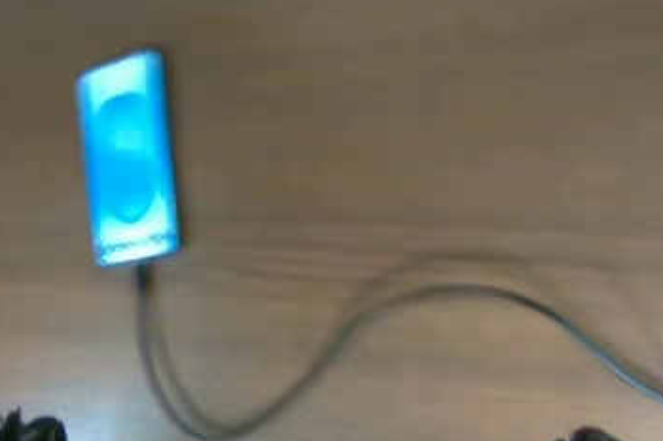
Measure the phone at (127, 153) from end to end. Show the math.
Physical size ~ 15.9 cm
Edge pixels: (117, 60), (139, 259)
Size in the image = sqrt((139 - 117)**2 + (259 - 60)**2) = 200 px
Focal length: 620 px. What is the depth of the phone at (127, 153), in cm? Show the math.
Distance from the camera = focal length * physical size / size in the image = 620 * 15.9 / 200 = 49.3 cm
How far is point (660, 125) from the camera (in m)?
0.346
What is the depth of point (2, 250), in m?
0.528
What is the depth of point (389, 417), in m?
0.394
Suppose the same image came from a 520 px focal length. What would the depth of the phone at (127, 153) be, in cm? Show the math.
Distance from the camera = focal length * physical size / size in the image = 520 * 15.9 / 200 = 41.3 cm
